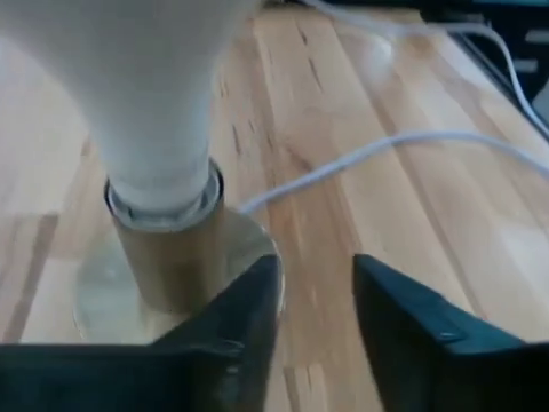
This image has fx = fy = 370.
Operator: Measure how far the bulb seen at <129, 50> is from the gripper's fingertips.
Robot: 7 cm
